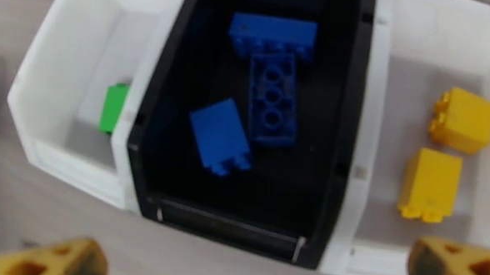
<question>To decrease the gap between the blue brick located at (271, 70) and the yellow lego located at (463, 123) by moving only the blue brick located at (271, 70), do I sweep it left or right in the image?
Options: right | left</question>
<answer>right</answer>
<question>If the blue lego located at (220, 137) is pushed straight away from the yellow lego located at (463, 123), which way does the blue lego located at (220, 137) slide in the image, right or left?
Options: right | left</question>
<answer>left</answer>
